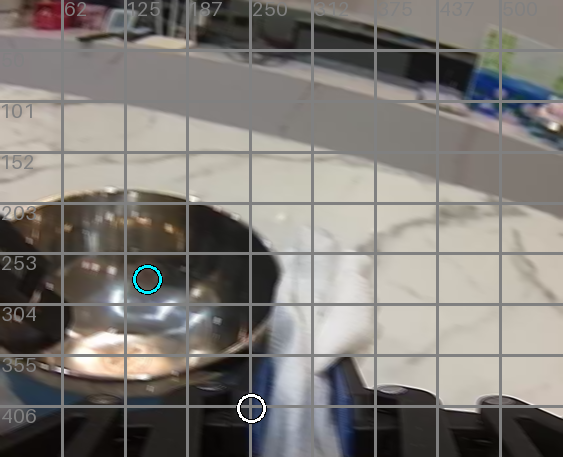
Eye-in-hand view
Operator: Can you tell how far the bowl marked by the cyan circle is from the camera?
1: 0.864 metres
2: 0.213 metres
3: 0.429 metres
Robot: 2: 0.213 metres
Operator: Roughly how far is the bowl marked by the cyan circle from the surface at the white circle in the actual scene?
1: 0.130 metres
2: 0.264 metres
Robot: 1: 0.130 metres
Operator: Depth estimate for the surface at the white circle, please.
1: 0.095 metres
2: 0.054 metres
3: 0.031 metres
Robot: 1: 0.095 metres
